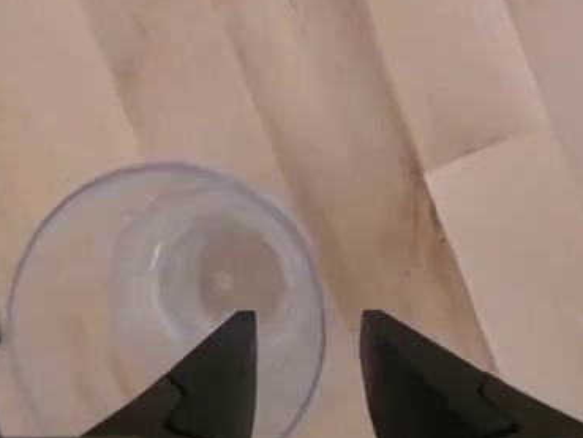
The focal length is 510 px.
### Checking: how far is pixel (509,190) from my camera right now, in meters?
I'd say 0.181 meters.

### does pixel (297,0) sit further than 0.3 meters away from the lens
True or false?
False

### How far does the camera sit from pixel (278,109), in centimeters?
It's about 18.6 centimeters away.

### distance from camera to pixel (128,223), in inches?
It's 7.5 inches away.

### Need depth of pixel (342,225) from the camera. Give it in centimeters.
Roughly 18.6 centimeters from the viewpoint.

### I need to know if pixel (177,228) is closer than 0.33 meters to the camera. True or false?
True

